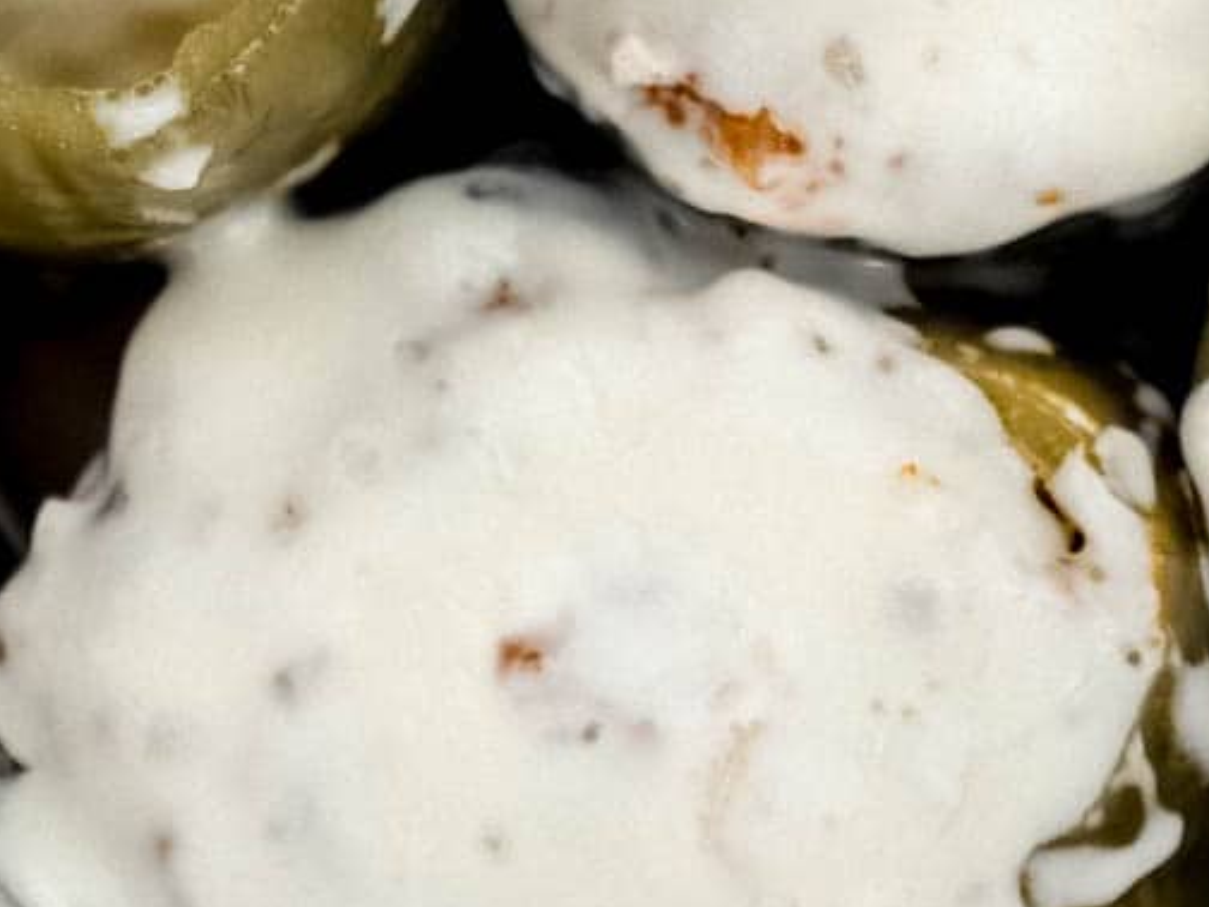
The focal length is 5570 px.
Estimate how far from the lens the melted white cheese seen at (567, 689) is.
1: 21.2 centimeters
2: 37.3 centimeters
=> 2: 37.3 centimeters
how far is the melted white cheese seen at (567, 689) from the surface at (776, 850) in real life
=> 1.8 centimeters.
Estimate depth: the surface at (356, 589).
1: 19.1 centimeters
2: 5.0 centimeters
3: 9.7 centimeters
4: 37.4 centimeters
=> 4: 37.4 centimeters
What is the distance between the surface at (800, 550) and the surface at (356, 589), measured point to point?
1: 1.7 centimeters
2: 3.0 centimeters
=> 2: 3.0 centimeters
From the camera, how far is the surface at (776, 850)?
1: 37.2 centimeters
2: 53.8 centimeters
3: 25.7 centimeters
4: 17.8 centimeters
=> 1: 37.2 centimeters
